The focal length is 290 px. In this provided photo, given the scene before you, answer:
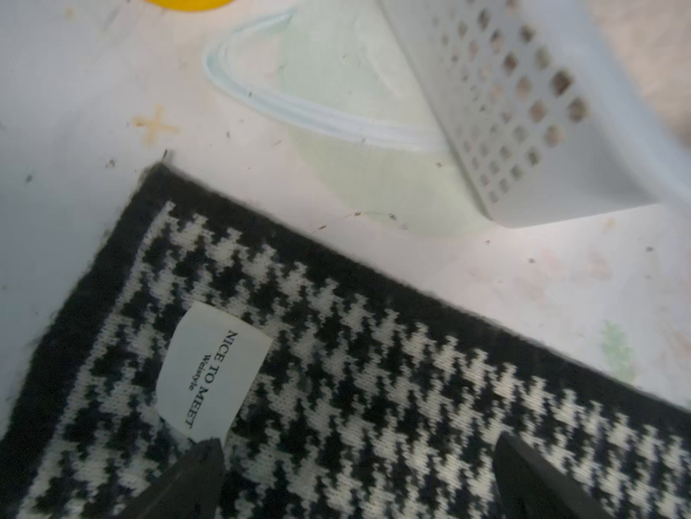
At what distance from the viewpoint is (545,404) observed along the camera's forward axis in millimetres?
155

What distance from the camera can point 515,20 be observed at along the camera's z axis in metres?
0.093

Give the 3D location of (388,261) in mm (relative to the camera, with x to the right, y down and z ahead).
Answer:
(25, 1, 166)

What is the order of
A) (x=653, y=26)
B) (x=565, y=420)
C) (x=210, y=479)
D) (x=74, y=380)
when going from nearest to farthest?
1. (x=210, y=479)
2. (x=653, y=26)
3. (x=74, y=380)
4. (x=565, y=420)

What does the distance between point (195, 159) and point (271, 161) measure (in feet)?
0.133

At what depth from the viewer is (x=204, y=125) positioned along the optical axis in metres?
0.173

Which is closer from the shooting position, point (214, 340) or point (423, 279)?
point (214, 340)

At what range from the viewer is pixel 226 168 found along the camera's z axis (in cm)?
16.8

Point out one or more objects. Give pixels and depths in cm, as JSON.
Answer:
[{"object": "white label", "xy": [212, 373], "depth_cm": 14.0}, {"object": "white perforated basket", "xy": [513, 112], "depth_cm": 10.9}]

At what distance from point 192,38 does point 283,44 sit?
0.053m

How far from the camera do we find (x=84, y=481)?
124 mm

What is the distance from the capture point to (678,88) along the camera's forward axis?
0.118 meters

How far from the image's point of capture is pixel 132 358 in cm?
13.9

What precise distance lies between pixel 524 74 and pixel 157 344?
183 millimetres

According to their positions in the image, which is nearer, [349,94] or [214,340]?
[214,340]

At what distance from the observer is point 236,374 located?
14.1 centimetres

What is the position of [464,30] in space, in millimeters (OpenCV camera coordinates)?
(49, -87, 120)

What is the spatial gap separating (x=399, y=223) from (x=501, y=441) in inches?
4.51
